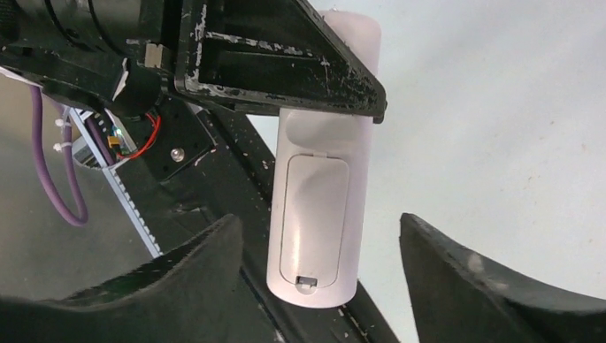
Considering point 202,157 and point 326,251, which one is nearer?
point 326,251

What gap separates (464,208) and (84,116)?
0.42 m

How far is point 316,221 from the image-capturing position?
177 millimetres

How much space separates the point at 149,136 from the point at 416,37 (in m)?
0.30

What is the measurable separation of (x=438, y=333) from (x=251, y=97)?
0.362ft

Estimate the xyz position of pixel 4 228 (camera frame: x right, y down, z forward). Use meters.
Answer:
(-0.331, 0.064, 0.435)

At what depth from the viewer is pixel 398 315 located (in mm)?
348

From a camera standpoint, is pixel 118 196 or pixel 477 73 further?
pixel 118 196

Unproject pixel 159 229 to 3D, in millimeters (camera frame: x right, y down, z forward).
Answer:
(-147, 60, 398)

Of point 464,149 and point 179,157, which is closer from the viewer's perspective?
point 464,149

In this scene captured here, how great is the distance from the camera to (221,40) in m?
0.16

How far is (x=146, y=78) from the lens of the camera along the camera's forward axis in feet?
1.24

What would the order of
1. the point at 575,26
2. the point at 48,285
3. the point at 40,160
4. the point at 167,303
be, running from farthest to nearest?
the point at 48,285 > the point at 575,26 > the point at 40,160 > the point at 167,303

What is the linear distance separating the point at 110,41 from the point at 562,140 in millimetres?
373

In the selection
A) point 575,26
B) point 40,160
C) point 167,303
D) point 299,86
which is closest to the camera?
point 167,303

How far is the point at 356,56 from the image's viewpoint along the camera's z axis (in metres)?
0.16

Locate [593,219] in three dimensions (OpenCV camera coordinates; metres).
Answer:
(0.264, 0.044, 0.330)

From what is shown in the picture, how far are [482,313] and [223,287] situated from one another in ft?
0.25

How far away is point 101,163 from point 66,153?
3.9cm

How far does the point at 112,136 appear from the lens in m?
0.42

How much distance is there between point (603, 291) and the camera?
32.0 centimetres

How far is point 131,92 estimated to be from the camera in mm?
368

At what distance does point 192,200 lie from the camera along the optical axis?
397 mm
